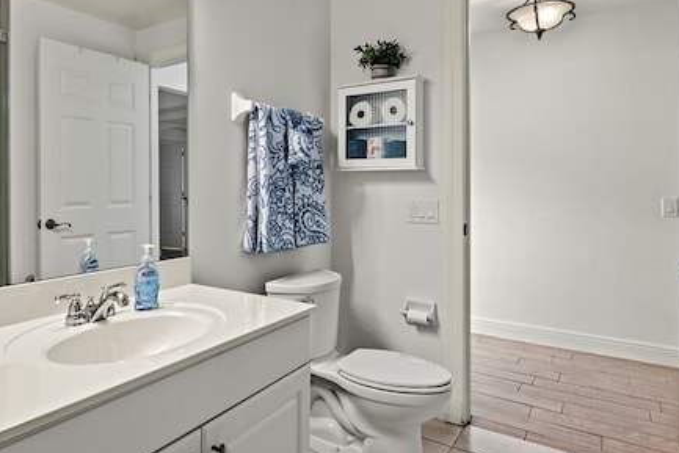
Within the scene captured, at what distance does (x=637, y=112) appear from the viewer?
11.1 feet

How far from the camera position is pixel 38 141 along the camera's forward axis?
1289 millimetres

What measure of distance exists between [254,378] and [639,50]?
3.31 metres

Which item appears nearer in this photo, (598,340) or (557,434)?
(557,434)

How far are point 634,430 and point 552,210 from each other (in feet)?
5.06

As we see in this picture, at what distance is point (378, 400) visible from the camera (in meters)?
1.95

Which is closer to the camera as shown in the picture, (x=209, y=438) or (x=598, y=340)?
(x=209, y=438)

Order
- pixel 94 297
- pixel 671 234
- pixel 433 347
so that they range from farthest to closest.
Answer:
pixel 671 234, pixel 433 347, pixel 94 297

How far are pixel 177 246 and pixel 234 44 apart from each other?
2.88 ft

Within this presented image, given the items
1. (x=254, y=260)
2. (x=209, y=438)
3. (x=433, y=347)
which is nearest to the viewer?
(x=209, y=438)

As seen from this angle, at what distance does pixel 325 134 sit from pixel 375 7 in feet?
2.33

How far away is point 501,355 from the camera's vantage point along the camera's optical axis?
3.58 metres

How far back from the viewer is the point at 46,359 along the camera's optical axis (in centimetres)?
100

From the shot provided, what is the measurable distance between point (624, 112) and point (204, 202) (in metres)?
2.88

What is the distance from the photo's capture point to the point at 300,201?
2268mm

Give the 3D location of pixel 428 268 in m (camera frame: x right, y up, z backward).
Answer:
(0.42, -0.20, -2.55)

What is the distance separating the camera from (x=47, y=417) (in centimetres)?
77

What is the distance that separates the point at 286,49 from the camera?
7.63 feet

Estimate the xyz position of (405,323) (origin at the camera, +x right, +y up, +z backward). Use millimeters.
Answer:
(318, -485, -2623)

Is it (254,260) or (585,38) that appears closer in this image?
(254,260)

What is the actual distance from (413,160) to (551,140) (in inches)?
66.0

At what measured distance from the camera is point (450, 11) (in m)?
2.39

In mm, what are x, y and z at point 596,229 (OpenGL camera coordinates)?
(1682, -7, -3571)
